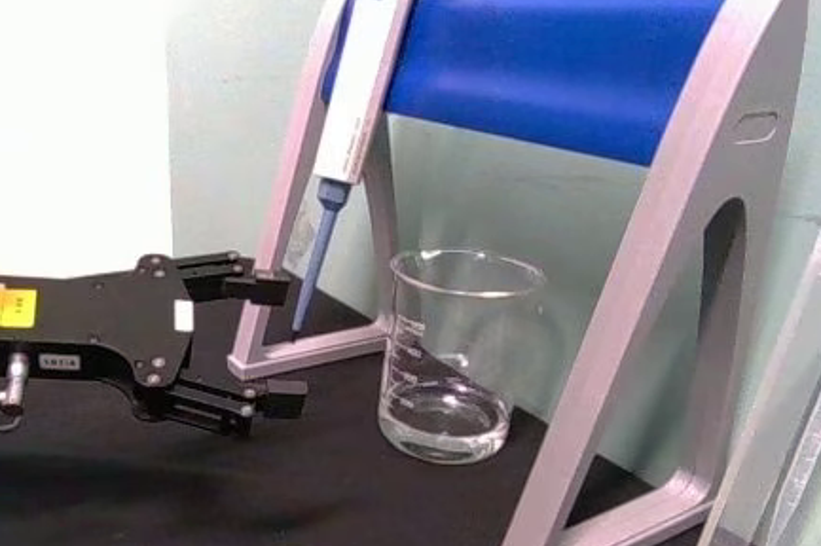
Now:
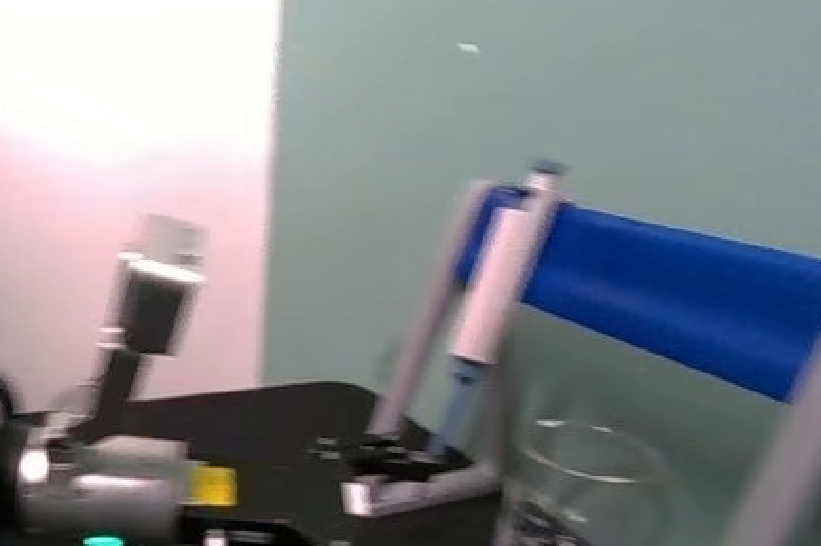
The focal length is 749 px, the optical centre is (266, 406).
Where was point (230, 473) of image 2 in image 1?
[33, 293]
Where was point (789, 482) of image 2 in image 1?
[652, 254]
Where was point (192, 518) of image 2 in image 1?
out of view
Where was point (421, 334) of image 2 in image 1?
[289, 165]
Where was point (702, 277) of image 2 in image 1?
[565, 41]
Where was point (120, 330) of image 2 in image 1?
out of view
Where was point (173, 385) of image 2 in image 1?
hidden
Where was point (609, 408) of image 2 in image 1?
[498, 238]
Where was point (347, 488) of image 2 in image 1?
[176, 307]
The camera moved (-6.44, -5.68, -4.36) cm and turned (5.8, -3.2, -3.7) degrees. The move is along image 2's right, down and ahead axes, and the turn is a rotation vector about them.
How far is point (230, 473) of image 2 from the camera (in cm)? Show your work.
In image 1: (33, 293)
Lens distortion: small
With the camera's turn undone = (33, 293) rotated by (-5.8, 3.2, 3.7) degrees = (86, 358)
Parallax in x = 86 − 230 = -144 px
Pixels from centre = 86 − 266 = -180 px
Depth = (focal length × move right − pixels from centre × move ahead) / parallax = (749 × (-6.44) − (-180) × (-4.36)) / (-144) = (-4823.56 − 784.8) / (-144) = -5608.36 / (-144) = 38.9 cm
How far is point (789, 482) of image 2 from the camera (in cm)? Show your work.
In image 1: (652, 254)
Lens distortion: small
With the camera's turn undone = (652, 254) rotated by (-5.8, 3.2, 3.7) degrees = (708, 355)
Parallax in y = 355 − 482 = -127 px
Pixels from centre = 355 − 406 = -51 px
Depth = (focal length × move down − pixels from centre × move ahead) / parallax = (749 × (-5.68) − (-51) × (-4.36)) / (-127) = (-4254.32 − 222.36) / (-127) = -4476.68 / (-127) = 35.2 cm
